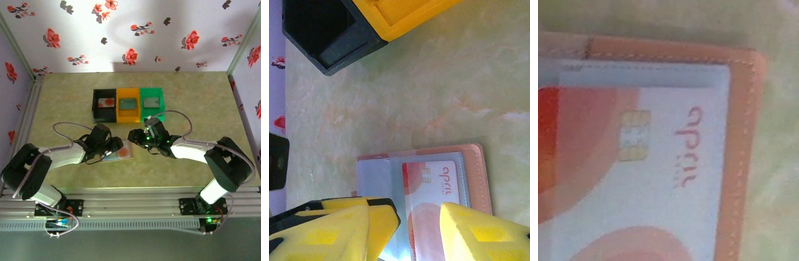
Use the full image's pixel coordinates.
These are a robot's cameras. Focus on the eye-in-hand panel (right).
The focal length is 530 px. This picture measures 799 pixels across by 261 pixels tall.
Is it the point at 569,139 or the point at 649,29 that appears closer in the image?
the point at 569,139

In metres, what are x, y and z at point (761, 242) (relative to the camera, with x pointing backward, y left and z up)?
(-0.176, -0.029, -0.036)

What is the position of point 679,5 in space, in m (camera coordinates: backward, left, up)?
(-0.133, -0.003, 0.032)

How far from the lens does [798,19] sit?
16.9cm

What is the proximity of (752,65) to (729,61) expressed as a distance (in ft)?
0.034

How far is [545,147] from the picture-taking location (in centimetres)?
10.1

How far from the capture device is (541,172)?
0.101 metres

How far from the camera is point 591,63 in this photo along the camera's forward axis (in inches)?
4.30

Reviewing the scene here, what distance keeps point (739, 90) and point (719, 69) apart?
2.0cm

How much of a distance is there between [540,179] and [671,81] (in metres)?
0.040

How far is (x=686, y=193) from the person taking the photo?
0.132 metres

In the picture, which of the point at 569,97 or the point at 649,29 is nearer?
the point at 569,97

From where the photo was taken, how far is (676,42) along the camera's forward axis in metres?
0.134

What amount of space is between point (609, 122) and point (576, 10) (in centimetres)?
2.6

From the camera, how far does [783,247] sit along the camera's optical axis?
18.5 cm

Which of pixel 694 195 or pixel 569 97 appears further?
pixel 694 195

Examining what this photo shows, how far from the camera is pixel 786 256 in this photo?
0.615 feet

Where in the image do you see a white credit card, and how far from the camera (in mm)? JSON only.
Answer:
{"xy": [622, 231], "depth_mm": 119}
